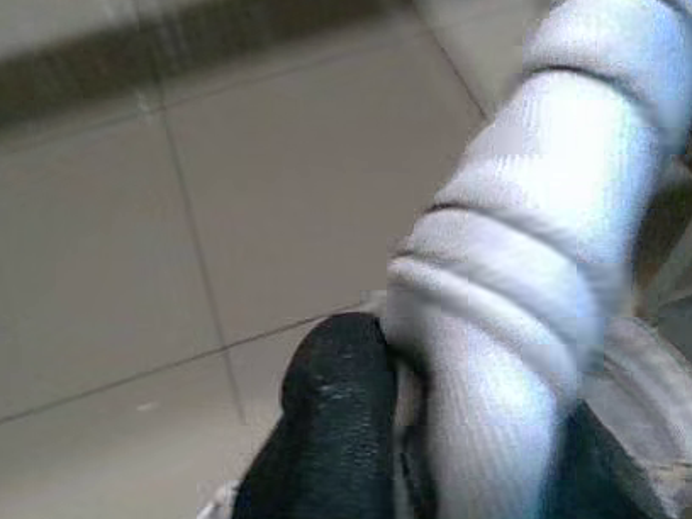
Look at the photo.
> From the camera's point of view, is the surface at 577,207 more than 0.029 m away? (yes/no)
yes
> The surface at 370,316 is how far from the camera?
About 0.08 m.
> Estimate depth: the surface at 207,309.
1.04 m, roughly.
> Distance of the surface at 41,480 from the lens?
Its depth is about 0.92 m.
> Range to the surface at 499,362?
Close to 0.06 m.
